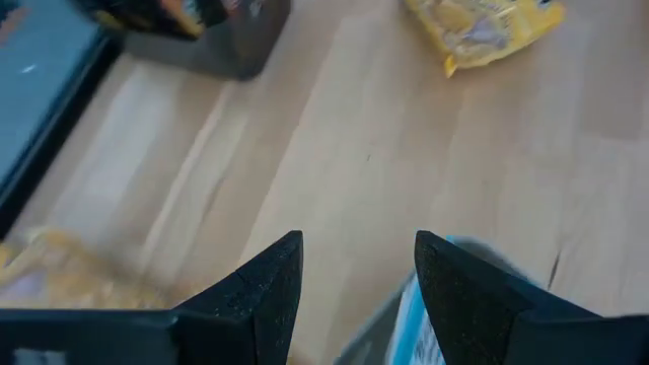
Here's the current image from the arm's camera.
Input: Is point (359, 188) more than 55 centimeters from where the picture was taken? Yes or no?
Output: No
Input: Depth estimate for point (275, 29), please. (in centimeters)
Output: Around 33.9 centimeters.
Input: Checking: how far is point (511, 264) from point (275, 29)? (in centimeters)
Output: Somewhere around 30.9 centimeters.
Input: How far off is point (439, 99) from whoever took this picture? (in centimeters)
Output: Approximately 30.6 centimeters.
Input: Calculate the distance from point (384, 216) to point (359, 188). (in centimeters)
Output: Approximately 3.3 centimeters.
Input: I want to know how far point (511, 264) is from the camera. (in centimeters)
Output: Point (511, 264) sits about 25.3 centimeters away.
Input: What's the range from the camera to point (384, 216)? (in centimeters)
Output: 27.9 centimeters or so.
